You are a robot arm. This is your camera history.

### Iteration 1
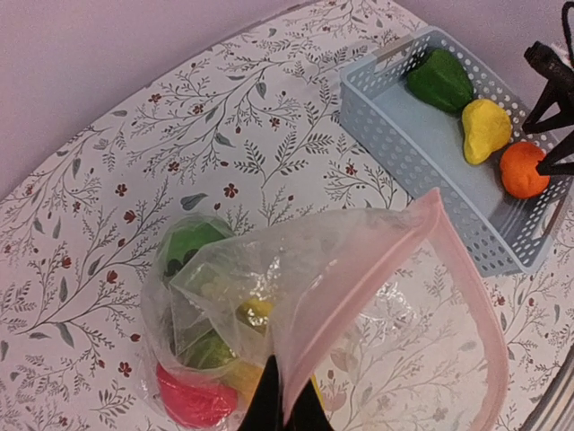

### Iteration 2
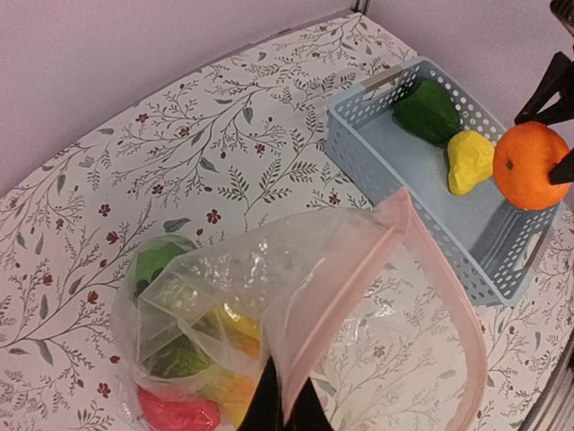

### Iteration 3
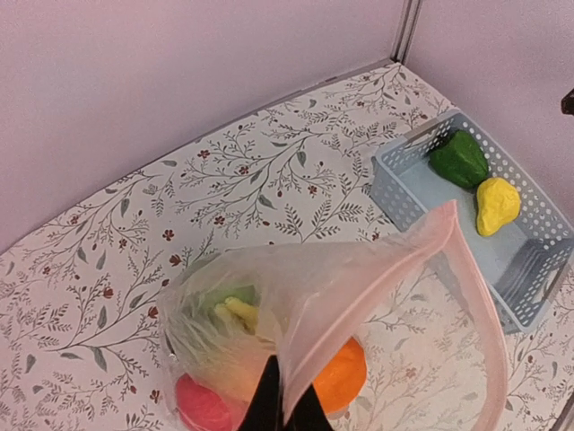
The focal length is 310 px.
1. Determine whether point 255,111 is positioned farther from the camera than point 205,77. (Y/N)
Y
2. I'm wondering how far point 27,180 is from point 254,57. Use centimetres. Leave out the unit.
40.3
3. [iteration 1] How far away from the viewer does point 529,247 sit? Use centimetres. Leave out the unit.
26.0
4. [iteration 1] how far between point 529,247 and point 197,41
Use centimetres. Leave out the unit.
54.1
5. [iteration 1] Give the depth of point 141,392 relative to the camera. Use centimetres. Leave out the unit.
26.4
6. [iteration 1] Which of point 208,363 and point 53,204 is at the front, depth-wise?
point 208,363
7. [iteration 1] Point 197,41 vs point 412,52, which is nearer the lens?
point 412,52
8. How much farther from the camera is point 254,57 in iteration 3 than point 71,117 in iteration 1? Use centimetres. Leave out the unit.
8.8
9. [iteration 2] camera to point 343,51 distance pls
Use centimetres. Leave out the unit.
48.2
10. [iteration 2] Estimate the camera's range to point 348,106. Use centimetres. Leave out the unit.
33.7
